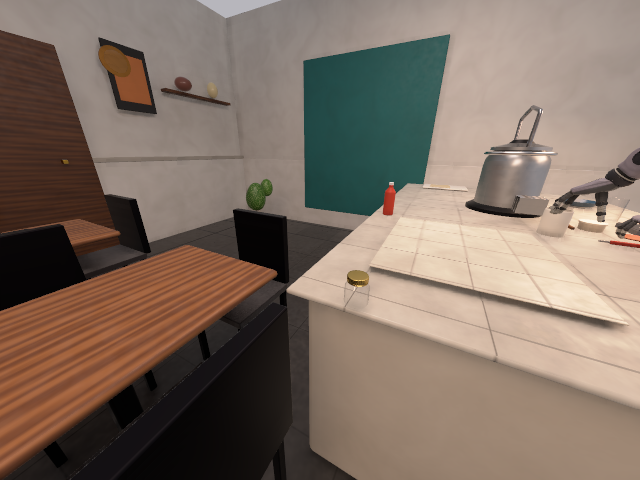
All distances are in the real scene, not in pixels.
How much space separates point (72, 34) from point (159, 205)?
194.5cm

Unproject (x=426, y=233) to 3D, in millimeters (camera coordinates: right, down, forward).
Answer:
(544, -33, 1149)

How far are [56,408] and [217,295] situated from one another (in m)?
0.464

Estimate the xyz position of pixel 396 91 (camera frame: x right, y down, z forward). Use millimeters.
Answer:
(1035, -2008, 3040)

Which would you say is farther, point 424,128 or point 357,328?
point 424,128

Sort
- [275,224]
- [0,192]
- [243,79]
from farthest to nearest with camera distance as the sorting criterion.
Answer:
1. [243,79]
2. [0,192]
3. [275,224]

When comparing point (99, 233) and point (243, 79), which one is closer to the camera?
point (99, 233)

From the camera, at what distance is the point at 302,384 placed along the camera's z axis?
1.351 metres

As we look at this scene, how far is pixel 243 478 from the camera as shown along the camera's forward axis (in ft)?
1.715

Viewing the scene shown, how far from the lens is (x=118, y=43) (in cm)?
270.9

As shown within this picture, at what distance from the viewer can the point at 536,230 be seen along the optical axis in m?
1.266

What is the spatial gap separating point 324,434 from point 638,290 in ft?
4.024

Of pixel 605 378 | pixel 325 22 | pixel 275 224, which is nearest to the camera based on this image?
pixel 605 378

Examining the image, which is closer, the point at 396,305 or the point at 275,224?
the point at 396,305

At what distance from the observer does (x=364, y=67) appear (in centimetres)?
311.9

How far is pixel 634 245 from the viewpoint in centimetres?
106.4

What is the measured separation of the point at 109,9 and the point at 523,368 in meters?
4.601

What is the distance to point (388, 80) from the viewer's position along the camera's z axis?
3.041 meters

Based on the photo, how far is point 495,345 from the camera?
0.511 m

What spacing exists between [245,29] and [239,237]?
419.6cm

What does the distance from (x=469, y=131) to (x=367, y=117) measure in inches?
53.15

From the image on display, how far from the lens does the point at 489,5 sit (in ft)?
8.006

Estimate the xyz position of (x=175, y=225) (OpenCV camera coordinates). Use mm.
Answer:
(-2341, -235, 3641)
